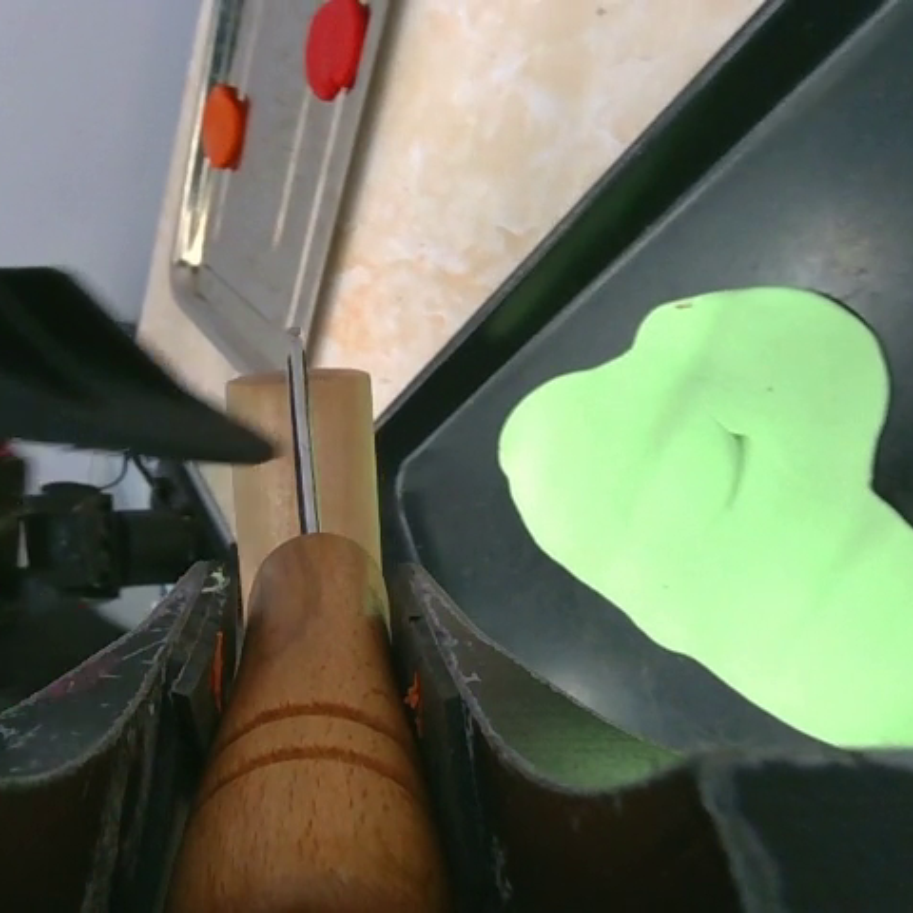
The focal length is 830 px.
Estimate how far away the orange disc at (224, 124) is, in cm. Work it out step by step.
Real span ~ 6.4 cm
Edge pixels: (224, 84), (224, 168)
Span in the image = 168 - 84 = 84 px
Depth = focal length * real span / span in the image = 830 * 6.4 / 84 = 63.2 cm
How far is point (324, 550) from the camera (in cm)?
14.2
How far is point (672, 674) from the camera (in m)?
0.296
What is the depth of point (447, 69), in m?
0.405
